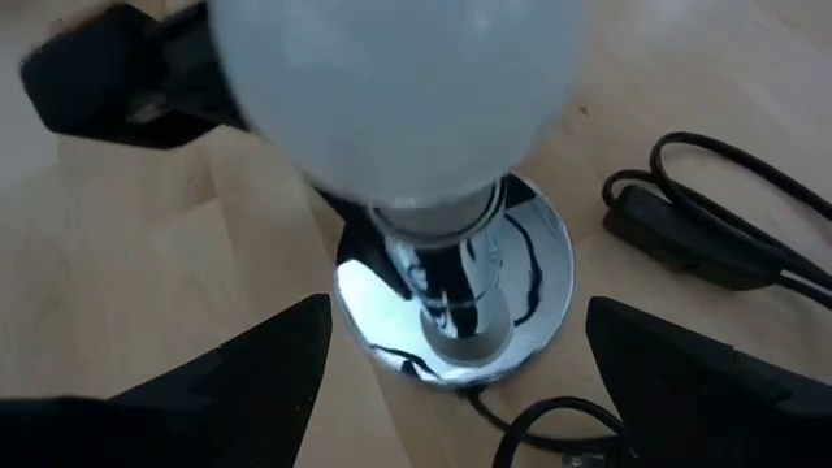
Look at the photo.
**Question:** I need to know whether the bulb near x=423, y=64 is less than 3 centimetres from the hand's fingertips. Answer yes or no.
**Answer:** No

